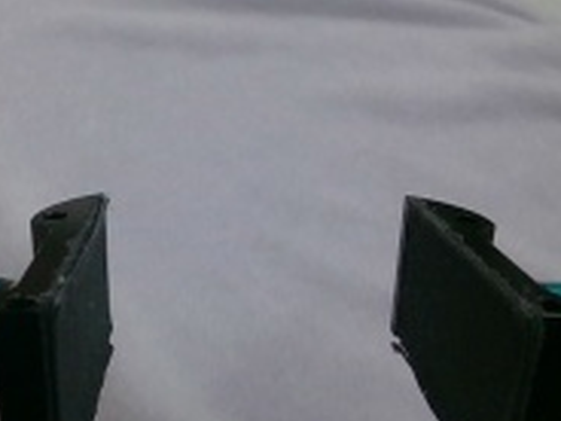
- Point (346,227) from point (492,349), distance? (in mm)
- 141 mm
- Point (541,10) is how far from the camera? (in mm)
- 395 mm
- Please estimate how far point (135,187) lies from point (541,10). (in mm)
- 288 mm
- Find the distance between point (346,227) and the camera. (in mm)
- 221 mm
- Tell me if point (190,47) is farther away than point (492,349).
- yes
